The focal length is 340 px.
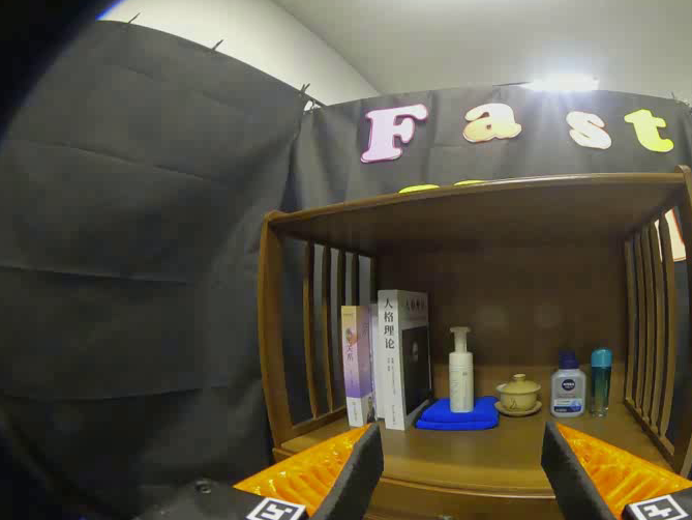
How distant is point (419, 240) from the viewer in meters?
0.603

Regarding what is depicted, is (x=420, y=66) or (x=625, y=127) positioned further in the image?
(x=420, y=66)

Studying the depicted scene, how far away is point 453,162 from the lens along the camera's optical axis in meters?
1.278

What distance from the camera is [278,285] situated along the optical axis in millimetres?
516

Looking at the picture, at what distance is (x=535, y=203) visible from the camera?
1.181ft

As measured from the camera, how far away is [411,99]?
4.790ft

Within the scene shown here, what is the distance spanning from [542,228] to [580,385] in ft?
1.035

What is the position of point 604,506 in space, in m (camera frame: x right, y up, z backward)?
(0.061, -0.077, -0.046)

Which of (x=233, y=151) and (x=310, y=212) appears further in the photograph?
(x=233, y=151)

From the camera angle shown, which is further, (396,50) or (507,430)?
(396,50)

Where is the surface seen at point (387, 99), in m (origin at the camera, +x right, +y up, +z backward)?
(0.132, 0.907, -1.512)

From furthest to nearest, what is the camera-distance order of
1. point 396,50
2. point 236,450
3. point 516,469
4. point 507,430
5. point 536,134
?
point 396,50 > point 536,134 > point 236,450 > point 507,430 > point 516,469

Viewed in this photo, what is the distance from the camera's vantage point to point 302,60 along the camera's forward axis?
7.028 ft

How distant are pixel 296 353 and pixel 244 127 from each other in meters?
1.058

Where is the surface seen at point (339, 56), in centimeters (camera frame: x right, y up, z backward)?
(-26.7, 209.1, -256.7)

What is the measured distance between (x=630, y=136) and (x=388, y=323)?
1.356 metres

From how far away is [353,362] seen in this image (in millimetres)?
547

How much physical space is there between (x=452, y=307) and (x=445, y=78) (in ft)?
9.648

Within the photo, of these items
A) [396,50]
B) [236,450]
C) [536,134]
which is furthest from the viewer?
[396,50]

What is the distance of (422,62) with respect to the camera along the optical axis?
2559 mm

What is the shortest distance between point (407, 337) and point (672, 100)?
1.723 m

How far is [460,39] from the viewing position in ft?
7.052

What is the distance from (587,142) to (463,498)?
1436mm
